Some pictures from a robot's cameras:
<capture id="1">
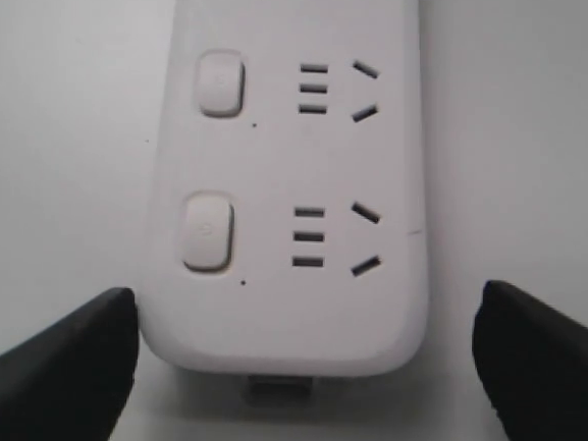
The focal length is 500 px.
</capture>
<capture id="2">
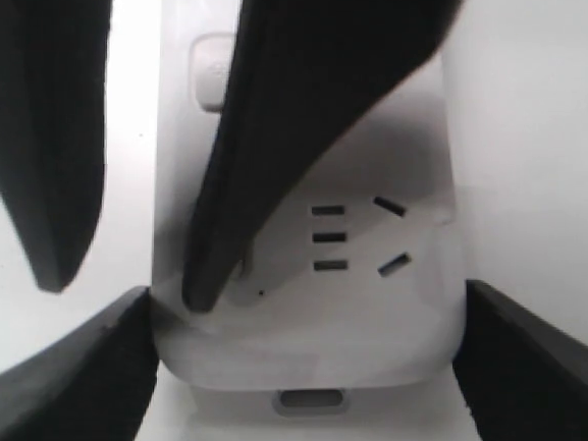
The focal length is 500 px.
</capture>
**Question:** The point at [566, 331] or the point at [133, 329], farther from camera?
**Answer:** It's the point at [566, 331].

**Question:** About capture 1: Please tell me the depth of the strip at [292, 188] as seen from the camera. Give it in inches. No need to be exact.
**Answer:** It's 5 inches away.

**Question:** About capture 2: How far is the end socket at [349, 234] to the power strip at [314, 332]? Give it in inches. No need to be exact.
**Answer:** The distance is about 1 inch.

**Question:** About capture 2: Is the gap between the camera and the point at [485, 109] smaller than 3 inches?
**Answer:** No.

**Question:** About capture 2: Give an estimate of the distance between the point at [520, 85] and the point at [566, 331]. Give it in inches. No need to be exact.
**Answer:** My estimate is 3 inches.

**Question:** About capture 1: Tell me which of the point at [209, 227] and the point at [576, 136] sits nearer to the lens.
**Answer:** That would be the point at [209, 227].

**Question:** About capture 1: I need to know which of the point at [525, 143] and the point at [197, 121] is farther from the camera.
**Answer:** I'd go with the point at [525, 143].

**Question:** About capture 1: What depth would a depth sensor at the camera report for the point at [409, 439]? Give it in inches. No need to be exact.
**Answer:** Estimated at 6 inches.

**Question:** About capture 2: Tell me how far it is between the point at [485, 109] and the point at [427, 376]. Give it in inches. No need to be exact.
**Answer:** Estimated: 3 inches.

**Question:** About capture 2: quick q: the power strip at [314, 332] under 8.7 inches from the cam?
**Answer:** Yes.

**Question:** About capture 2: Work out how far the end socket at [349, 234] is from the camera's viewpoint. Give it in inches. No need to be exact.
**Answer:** About 5 inches from the camera.

